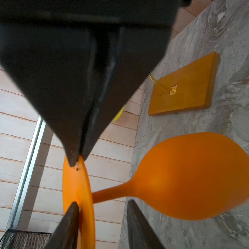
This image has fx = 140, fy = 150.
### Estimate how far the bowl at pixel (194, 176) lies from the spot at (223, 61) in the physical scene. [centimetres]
~33.1 cm

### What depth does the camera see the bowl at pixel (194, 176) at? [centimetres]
~11.8 cm

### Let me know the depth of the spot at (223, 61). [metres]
~0.353 m

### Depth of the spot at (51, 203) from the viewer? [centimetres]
~45.8 cm

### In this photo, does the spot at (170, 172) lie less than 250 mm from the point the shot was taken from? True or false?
true

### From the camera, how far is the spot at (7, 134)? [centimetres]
~42.7 cm

